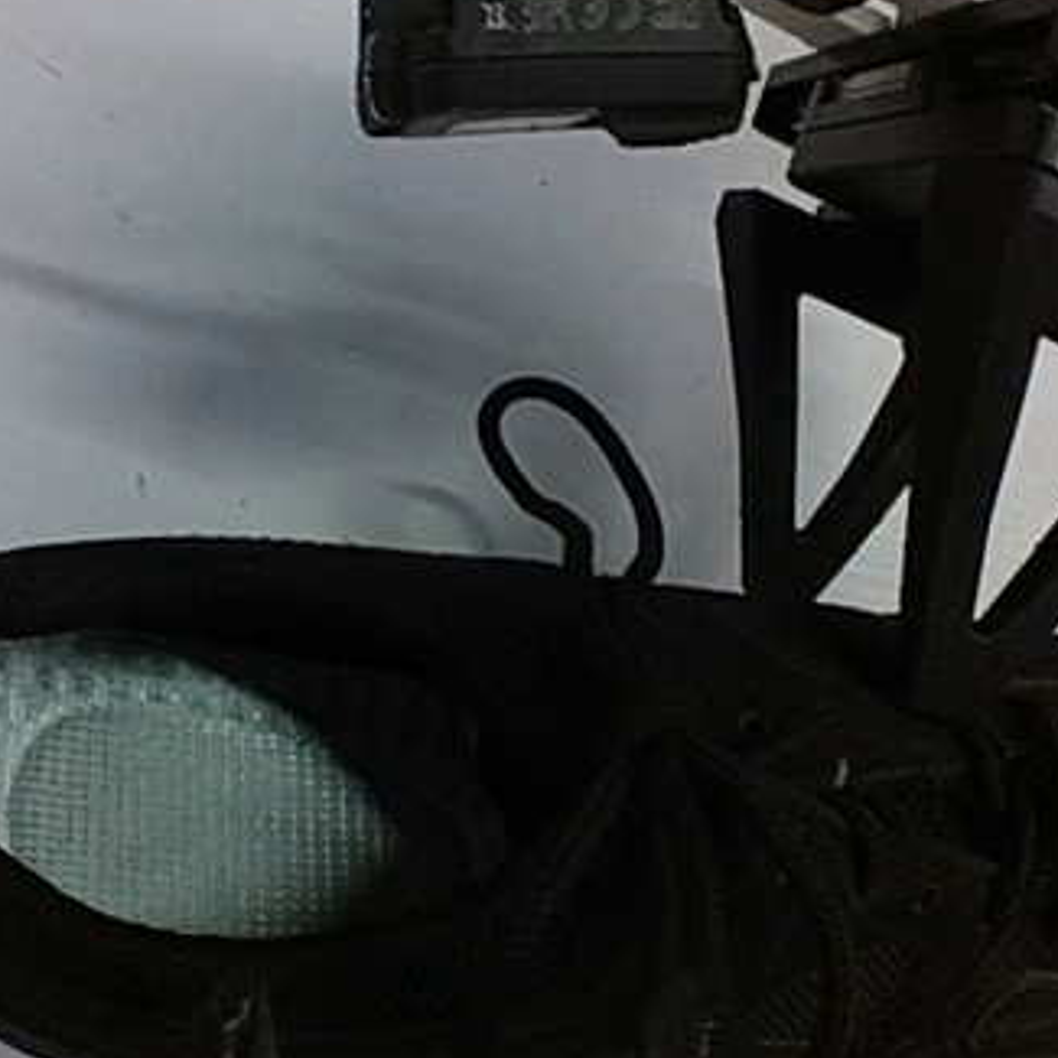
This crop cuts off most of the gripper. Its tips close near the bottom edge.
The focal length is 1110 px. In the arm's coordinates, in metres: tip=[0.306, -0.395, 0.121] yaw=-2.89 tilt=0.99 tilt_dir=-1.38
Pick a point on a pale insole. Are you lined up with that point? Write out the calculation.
Pale insole: pixel (131, 782)
Spot straight below the gripper: (459, 1021)
Gap right in the picture ≈ -0.049 m
Gap up in the picture ≈ 0.036 m
Picture right, in the arm's axes = (cos(yaw), sin(yaw)) = (cos(-2.89), sin(-2.89)) = (-0.969, -0.249)
Picture up, in the arm's axes = (-sin(yaw), cos(yaw)) = (0.249, -0.969)
Move = gap right × picture right + gap up × picture up = -0.049 × (-0.969, -0.249) + 0.036 × (0.249, -0.969) = (0.056, -0.023) m
Goal = tip + move = (0.306, -0.395) + (0.056, -0.023) = (0.362, -0.418) m
Distance to move = √(0.056² + (-0.023)²) = 0.061 m
Lined up (within 0.02 m)? 0.061 ≥ 0.02, so no
